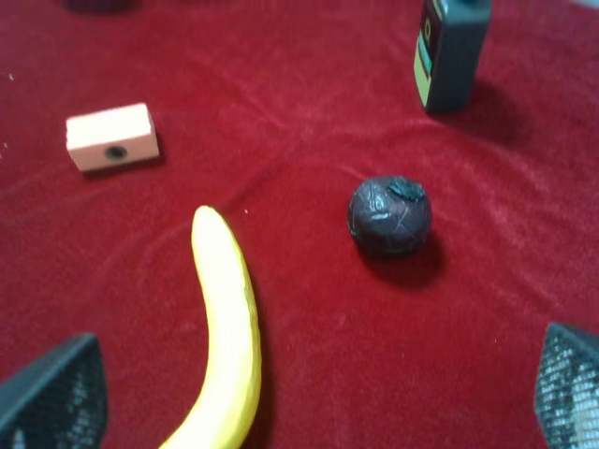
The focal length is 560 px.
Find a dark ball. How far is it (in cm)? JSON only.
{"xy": [389, 212], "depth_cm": 37.1}
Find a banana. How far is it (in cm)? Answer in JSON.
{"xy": [219, 420], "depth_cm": 32.0}
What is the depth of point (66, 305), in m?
0.40
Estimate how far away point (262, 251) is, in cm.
41.8
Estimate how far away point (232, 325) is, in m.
0.35
